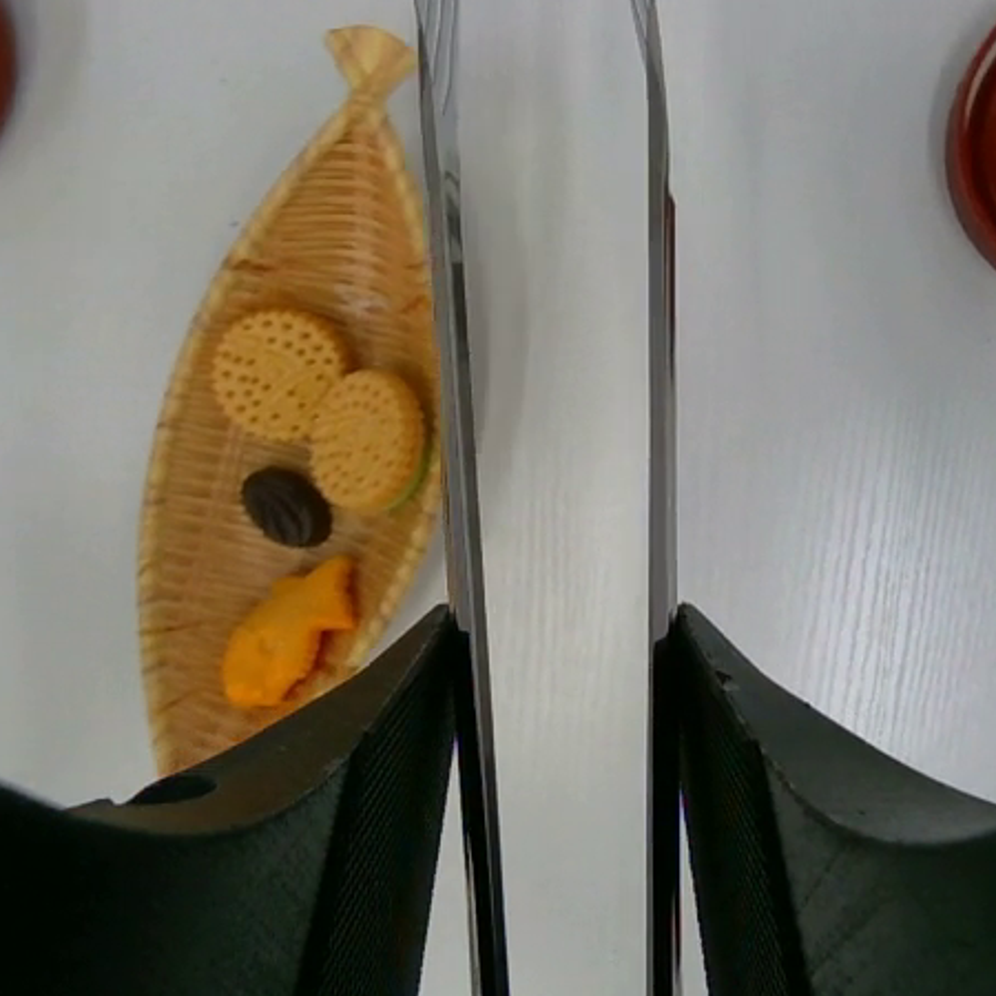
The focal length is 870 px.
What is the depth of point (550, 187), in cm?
32.0
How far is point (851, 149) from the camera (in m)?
0.307
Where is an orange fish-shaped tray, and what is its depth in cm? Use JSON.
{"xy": [328, 246], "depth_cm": 31.0}
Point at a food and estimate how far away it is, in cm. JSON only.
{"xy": [279, 357], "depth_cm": 30.9}
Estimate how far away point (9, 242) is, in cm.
34.7
